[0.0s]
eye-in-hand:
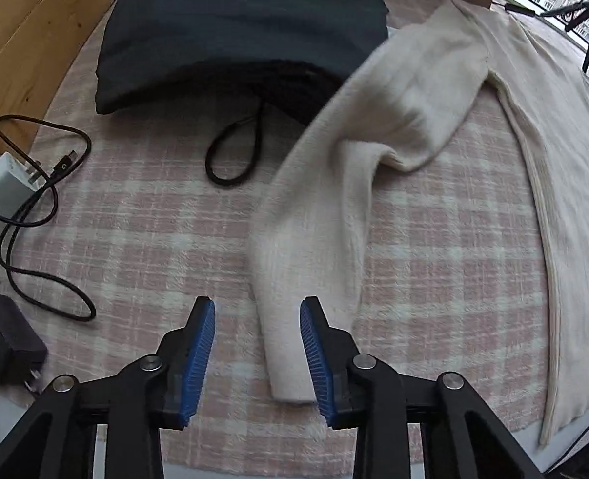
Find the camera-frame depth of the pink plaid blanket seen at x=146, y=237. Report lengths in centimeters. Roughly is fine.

17 cm

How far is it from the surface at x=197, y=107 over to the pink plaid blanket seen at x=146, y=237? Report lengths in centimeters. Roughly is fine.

10 cm

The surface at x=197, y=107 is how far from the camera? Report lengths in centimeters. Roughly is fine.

20 cm

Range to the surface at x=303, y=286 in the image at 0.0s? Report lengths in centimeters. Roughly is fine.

17 cm

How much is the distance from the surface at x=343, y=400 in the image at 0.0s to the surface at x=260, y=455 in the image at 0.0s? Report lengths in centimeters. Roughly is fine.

11 cm

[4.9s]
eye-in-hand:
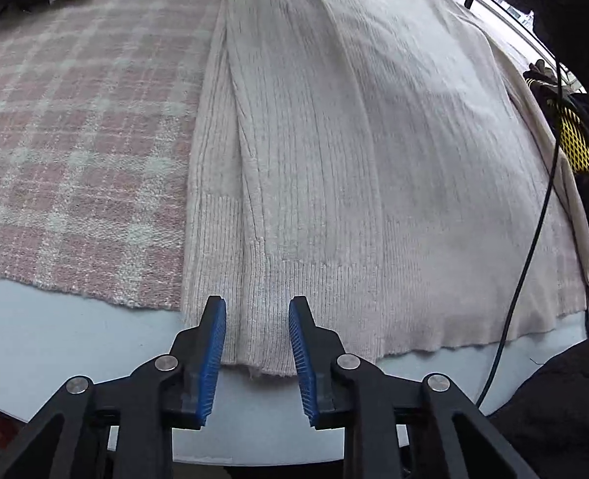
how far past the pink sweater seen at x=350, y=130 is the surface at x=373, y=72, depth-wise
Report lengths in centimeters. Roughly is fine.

3 cm

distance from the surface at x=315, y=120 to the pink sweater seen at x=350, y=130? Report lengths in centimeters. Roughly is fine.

2 cm

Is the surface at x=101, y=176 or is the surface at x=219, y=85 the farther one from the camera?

The surface at x=219, y=85

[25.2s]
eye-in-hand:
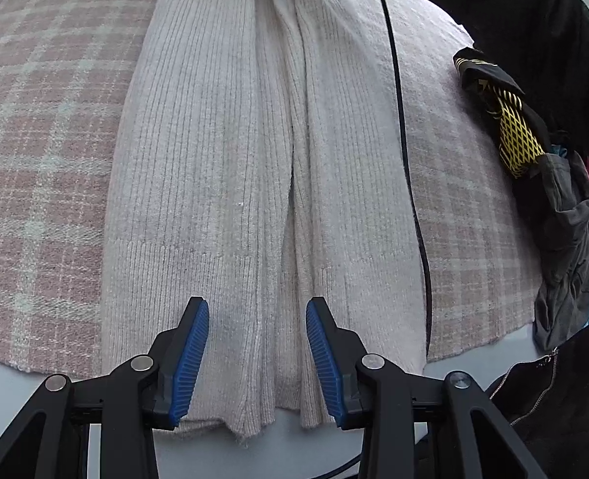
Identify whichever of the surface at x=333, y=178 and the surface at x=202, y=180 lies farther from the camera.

The surface at x=333, y=178

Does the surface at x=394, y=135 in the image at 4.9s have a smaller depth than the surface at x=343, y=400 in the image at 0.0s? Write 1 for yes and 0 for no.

0

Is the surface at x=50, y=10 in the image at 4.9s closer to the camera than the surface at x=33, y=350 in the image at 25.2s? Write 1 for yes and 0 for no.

0

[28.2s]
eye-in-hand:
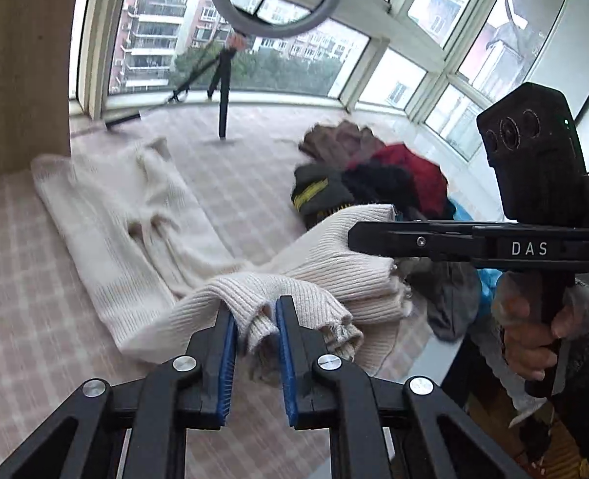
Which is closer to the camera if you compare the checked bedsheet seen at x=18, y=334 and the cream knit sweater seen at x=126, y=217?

The checked bedsheet

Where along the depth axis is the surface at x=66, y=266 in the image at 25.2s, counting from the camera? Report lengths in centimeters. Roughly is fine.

11 cm

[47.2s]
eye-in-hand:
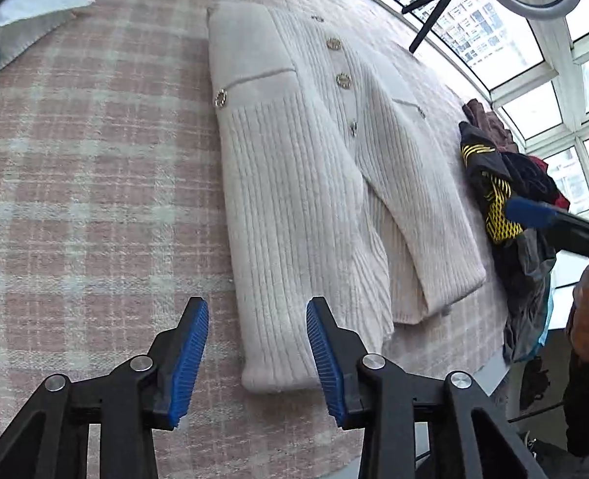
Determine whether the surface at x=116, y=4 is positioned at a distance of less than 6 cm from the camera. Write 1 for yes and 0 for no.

0

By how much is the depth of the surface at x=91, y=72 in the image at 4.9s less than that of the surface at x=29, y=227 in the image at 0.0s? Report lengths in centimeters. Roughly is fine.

3 cm

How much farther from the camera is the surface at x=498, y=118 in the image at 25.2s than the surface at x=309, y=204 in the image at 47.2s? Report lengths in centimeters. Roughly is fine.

12 cm

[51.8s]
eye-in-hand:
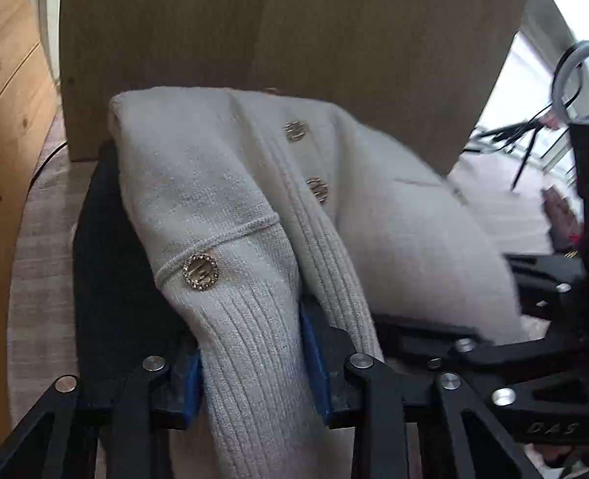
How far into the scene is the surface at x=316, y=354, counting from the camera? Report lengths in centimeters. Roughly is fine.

8 cm

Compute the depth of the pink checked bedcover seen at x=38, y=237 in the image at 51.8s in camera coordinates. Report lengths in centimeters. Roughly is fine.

17 cm

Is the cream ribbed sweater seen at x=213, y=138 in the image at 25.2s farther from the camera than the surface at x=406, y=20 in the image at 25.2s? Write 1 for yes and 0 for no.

0

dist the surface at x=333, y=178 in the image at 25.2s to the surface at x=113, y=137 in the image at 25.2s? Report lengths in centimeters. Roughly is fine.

12 cm

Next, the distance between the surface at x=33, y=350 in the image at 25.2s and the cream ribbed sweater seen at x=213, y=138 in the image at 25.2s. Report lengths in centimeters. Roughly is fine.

14 cm

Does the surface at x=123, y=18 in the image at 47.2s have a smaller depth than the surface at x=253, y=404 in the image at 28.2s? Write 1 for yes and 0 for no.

1

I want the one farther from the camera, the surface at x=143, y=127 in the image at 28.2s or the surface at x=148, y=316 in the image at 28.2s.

The surface at x=143, y=127 in the image at 28.2s

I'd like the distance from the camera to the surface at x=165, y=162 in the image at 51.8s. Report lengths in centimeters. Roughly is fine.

10 cm

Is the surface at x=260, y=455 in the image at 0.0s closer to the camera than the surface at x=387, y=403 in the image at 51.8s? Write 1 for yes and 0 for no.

0

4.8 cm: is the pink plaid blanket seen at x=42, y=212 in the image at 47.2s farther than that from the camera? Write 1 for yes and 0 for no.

1

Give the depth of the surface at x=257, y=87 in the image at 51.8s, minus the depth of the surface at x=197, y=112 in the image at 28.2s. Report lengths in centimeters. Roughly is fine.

-37 cm

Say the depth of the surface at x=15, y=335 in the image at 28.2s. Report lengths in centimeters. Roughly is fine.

19 cm

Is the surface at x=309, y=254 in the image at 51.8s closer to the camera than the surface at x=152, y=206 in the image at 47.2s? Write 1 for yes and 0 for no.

1

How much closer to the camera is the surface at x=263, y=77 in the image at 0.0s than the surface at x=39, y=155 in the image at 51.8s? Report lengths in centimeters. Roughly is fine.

4 cm

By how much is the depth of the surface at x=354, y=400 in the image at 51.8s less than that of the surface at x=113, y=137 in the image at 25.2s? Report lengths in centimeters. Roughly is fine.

6 cm

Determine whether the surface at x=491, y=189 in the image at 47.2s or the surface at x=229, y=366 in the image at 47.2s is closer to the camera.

The surface at x=229, y=366 in the image at 47.2s

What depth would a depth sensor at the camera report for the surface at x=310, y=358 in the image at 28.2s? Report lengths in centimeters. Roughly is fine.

8 cm

